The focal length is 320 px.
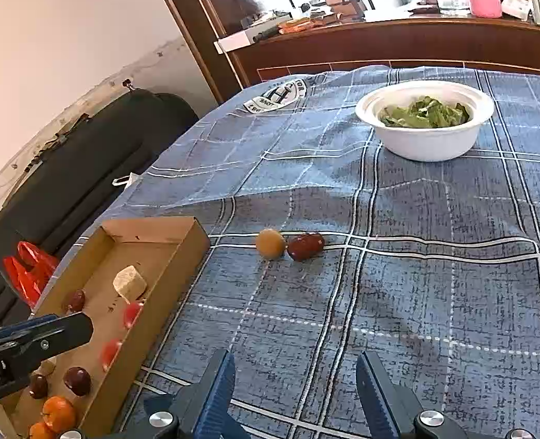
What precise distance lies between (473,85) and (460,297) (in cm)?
39.2

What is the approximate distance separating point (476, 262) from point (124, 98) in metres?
1.438

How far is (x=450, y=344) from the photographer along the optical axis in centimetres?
16.1

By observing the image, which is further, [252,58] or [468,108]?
[252,58]

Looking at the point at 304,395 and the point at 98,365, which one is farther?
the point at 98,365

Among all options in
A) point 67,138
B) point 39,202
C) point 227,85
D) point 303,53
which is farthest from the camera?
point 227,85

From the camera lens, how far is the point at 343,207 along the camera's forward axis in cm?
28.7

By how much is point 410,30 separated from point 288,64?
465 millimetres

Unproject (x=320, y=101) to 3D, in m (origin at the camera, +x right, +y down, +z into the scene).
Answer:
(0.084, -0.208, 0.526)

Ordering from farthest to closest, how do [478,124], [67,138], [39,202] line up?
1. [67,138]
2. [39,202]
3. [478,124]

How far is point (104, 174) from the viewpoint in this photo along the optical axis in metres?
1.155

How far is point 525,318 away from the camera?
15.0 centimetres

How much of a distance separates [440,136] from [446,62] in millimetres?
545

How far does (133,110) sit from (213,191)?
1060mm

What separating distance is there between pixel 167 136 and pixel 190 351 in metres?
1.218

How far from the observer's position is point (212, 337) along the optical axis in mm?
239

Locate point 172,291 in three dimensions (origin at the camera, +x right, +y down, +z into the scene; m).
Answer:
(-0.090, 0.064, 0.278)

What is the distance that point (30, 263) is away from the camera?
0.908 meters

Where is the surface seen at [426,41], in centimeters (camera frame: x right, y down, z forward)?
(35.8, -45.1, 62.1)

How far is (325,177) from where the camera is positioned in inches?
13.49

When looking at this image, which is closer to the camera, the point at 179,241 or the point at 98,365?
the point at 98,365

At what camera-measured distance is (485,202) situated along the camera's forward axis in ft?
0.765

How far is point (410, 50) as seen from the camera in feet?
2.185
